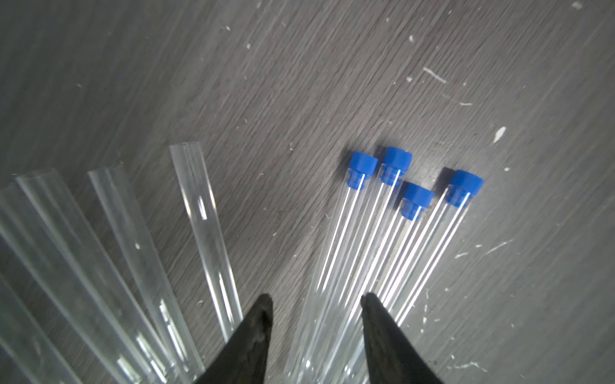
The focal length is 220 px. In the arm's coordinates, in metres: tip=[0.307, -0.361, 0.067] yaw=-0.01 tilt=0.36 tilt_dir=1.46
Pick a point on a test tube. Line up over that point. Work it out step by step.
Test tube: pixel (110, 180)
Going straight down, the gripper lands at: (307, 258)
Offset right in the image: about -0.122 m
Offset up in the image: about 0.050 m
Image right, in the arm's axes = (cos(yaw), sin(yaw)) = (cos(-0.01), sin(-0.01)) = (1.000, -0.010)
Image up, in the arm's axes = (-sin(yaw), cos(yaw)) = (0.010, 1.000)
Move = offset right * image right + offset up * image up = -0.122 * (1.000, -0.010) + 0.050 * (0.010, 1.000) = (-0.121, 0.051) m
Goal = tip + move = (0.307, -0.361) + (-0.121, 0.051) = (0.186, -0.310) m
Distance to move = sqrt((-0.121)^2 + 0.051^2) = 0.131 m
Already lined up (within 0.02 m)? 0.131 >= 0.02, so no
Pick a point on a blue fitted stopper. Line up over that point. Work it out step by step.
Blue fitted stopper: pixel (417, 196)
Going straight down, the gripper lands at: (307, 258)
Offset right in the image: about 0.069 m
Offset up in the image: about 0.041 m
Image right, in the arm's axes = (cos(yaw), sin(yaw)) = (cos(-0.01), sin(-0.01)) = (1.000, -0.010)
Image up, in the arm's axes = (-sin(yaw), cos(yaw)) = (0.010, 1.000)
Move = offset right * image right + offset up * image up = 0.069 * (1.000, -0.010) + 0.041 * (0.010, 1.000) = (0.069, 0.040) m
Goal = tip + move = (0.307, -0.361) + (0.069, 0.040) = (0.376, -0.321) m
Distance to move = sqrt(0.069^2 + 0.040^2) = 0.080 m
Already lined up (within 0.02 m)? 0.080 >= 0.02, so no
